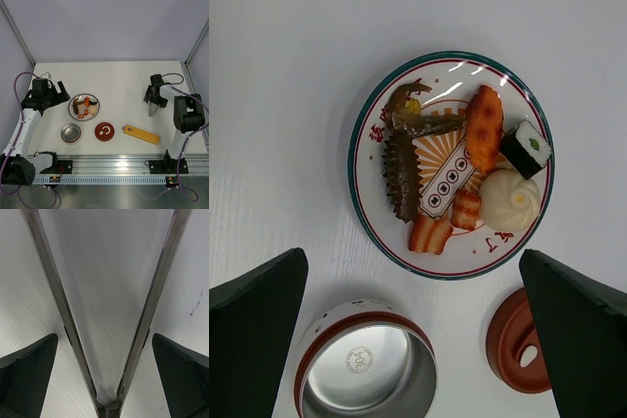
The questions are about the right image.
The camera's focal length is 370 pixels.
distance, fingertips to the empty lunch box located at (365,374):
23 centimeters
